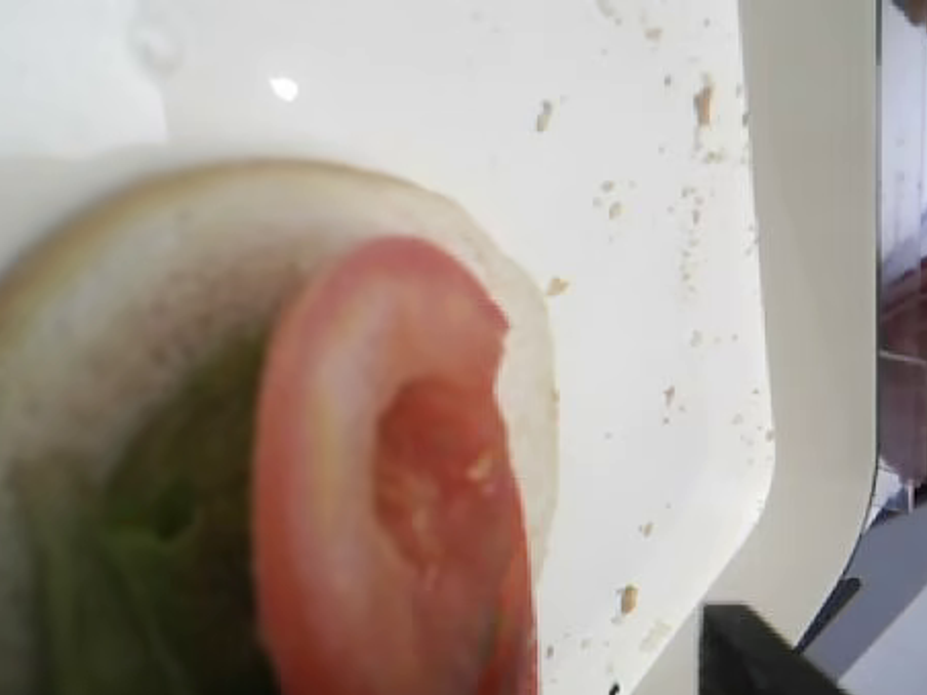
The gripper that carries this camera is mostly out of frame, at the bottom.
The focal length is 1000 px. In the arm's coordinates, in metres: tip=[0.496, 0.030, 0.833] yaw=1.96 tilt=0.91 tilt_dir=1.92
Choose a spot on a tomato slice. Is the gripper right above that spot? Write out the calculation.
Tomato slice: pixel (390, 552)
Going straight down, the gripper lands at: (315, 567)
Error right in the picture ≈ -0.025 m, after correcting for the viewing angle (in raw pixels, the point is right of the landing spot)
Error up in the picture ≈ 0.029 m
Picture right, in the arm's axes = (cos(yaw), sin(yaw)) = (cos(1.96), sin(1.96)) = (-0.379, 0.925)
Picture up, in the arm's axes = (-sin(yaw), cos(yaw)) = (-0.925, -0.379)
Move = error right × picture right + error up × picture up = -0.025 × (-0.379, 0.925) + 0.029 × (-0.925, -0.379) = (-0.017, -0.034) m
Target = tip + move = (0.496, 0.030) + (-0.017, -0.034) = (0.479, -0.004) m
Length of the move = √((-0.017)² + (-0.034)²) = 0.038 m
Lined up (within 0.02 m)? 0.038 ≥ 0.02, so no
